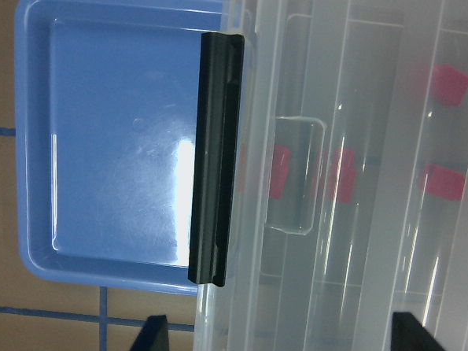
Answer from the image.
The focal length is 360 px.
Q1. left or right of the jaws: the blue tray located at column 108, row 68
A1. Left.

Q2. Which vertical way does the arm shift, in its camera's picture, to aim straight at the blue tray?
A2. Head up to aim at the blue tray.

Q3. fingertips to the blue tray, forward component along the gripper's axis only?
A3. That'd be 27.5 cm.

